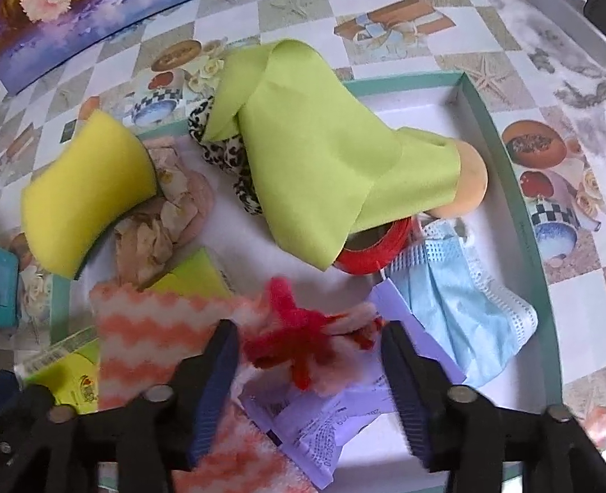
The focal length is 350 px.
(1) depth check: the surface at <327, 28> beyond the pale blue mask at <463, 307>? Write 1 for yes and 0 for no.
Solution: 1
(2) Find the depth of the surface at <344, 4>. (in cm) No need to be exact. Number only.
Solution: 25
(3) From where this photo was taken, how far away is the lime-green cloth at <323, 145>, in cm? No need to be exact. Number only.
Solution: 16
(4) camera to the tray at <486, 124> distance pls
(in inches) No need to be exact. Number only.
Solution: 7
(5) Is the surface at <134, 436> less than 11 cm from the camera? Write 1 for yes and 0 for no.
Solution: 1
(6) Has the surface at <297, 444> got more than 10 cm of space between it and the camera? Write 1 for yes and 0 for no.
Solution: 1
